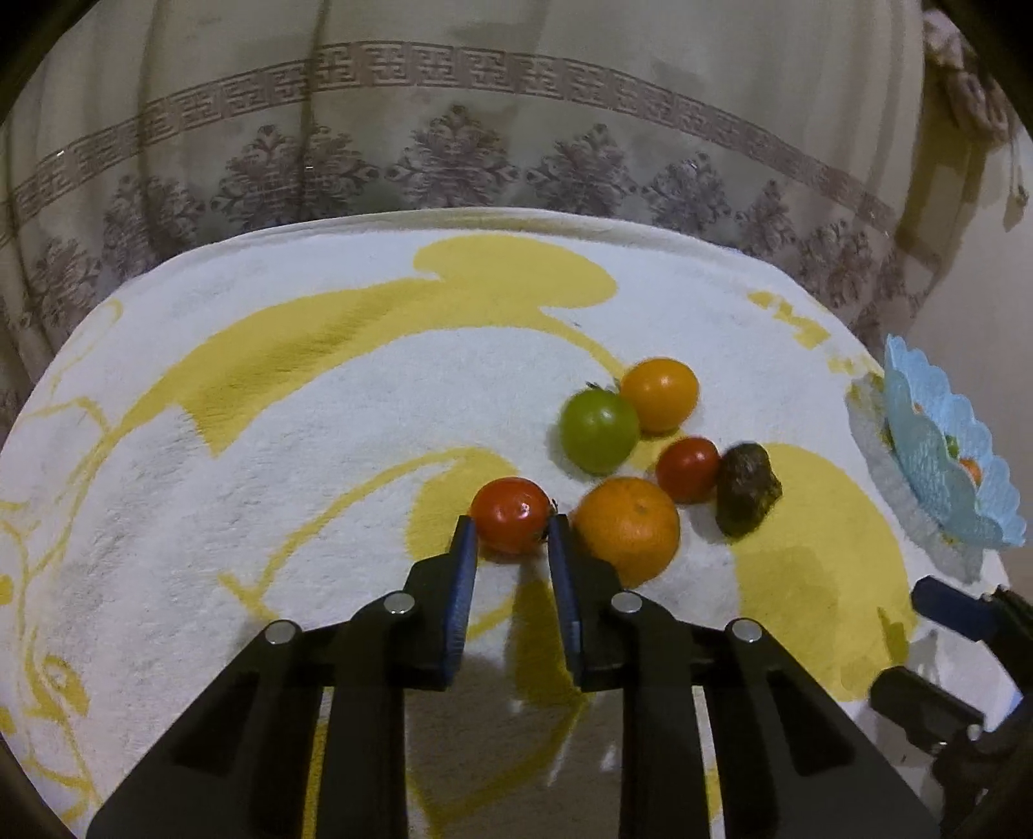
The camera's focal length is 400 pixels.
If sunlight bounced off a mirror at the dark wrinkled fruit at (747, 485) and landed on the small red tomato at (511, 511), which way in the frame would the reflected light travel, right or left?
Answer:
Left.
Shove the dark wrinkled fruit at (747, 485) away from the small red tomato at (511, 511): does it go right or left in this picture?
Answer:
Right.
